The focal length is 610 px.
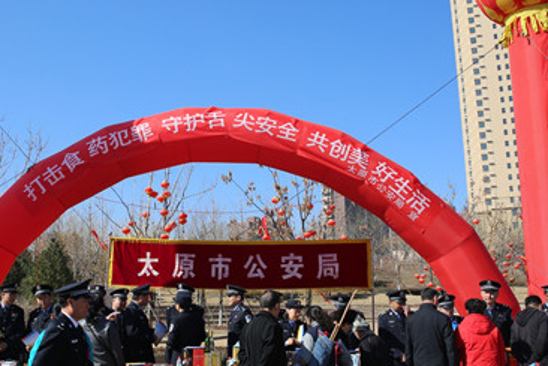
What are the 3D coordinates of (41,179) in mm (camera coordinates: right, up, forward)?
(-3337, 52, 8525)

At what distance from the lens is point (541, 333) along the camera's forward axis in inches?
258

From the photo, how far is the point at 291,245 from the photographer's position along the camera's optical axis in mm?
8923

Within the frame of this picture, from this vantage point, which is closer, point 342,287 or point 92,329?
point 92,329

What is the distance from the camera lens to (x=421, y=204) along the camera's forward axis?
8661 mm

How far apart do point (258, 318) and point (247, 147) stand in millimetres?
3873

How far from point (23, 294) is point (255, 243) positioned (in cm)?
1786

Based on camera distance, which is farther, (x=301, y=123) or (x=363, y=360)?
(x=301, y=123)

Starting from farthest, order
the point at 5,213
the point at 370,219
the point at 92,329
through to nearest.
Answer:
the point at 370,219
the point at 5,213
the point at 92,329

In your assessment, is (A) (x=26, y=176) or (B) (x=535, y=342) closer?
(B) (x=535, y=342)

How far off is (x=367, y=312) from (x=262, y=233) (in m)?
11.6

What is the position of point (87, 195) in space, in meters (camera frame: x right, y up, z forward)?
(-2.74, -0.19, 8.80)

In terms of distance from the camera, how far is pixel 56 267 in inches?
819

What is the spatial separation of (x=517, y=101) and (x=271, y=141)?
155 inches

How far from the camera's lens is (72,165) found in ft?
28.2

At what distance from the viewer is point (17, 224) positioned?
845 centimetres

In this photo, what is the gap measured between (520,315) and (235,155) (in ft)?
14.0

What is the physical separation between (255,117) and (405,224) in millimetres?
2590

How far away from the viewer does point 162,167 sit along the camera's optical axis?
908 centimetres

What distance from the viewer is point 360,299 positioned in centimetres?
2955

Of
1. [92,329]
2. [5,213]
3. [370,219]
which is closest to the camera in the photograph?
[92,329]

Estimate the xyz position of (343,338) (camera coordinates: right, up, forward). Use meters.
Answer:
(0.72, -1.62, 6.50)

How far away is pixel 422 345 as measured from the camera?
600cm
